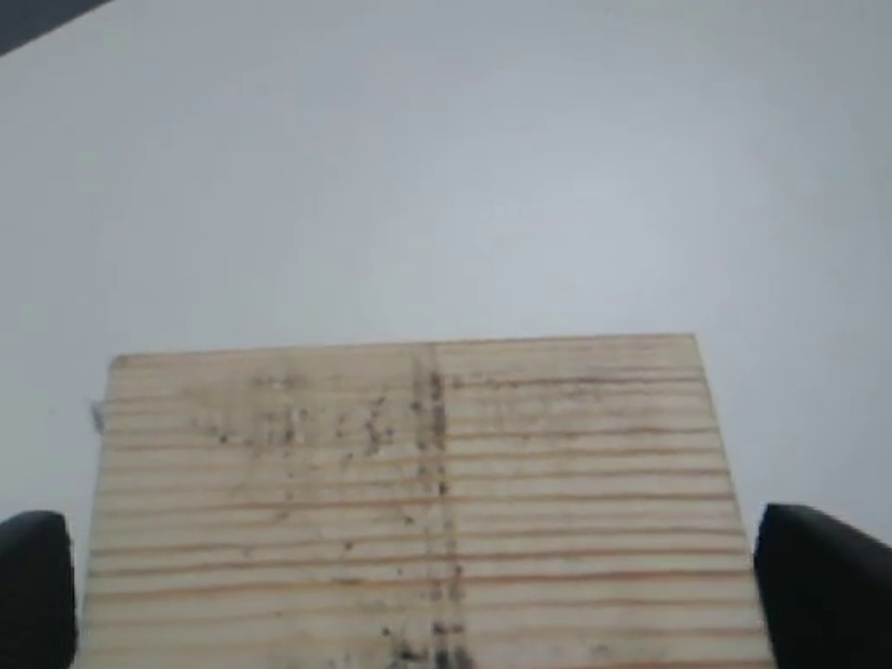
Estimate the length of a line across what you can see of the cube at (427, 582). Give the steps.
Real size ≈ 7.9 cm
Edges: (87, 582), (754, 582)
Size in the image = 754 - 87 = 667 px
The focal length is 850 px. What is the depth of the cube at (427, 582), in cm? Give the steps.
Distance from the camera = focal length * real size / size in the image = 850 * 7.9 / 667 = 10.1 cm
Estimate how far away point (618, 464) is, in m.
0.11
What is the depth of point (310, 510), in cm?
10.5
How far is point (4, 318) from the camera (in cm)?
20.5
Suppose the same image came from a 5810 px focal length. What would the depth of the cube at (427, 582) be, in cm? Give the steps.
Distance from the camera = focal length * real size / size in the image = 5810 * 7.9 / 667 = 68.8 cm
